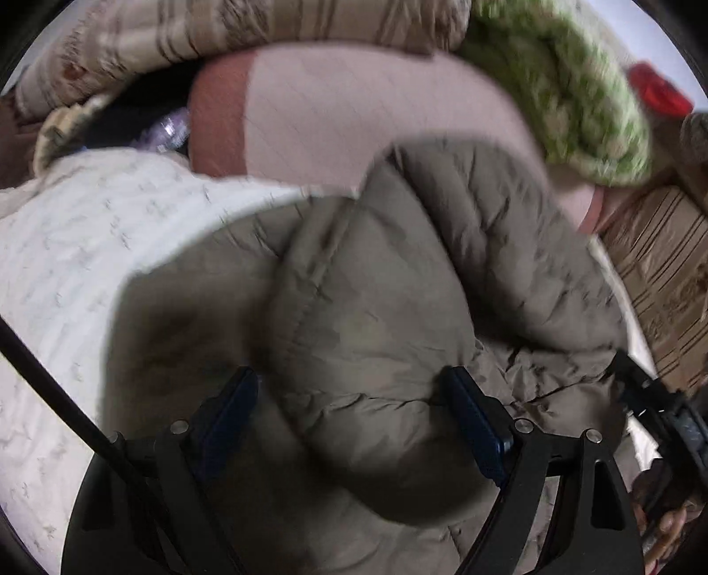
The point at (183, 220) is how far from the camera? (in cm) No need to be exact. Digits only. 24
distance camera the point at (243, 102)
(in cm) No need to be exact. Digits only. 25
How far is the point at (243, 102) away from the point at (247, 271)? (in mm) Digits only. 237
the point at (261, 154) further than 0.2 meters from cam yes
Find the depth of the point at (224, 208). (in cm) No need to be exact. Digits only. 26
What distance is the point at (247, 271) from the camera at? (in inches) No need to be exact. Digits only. 7
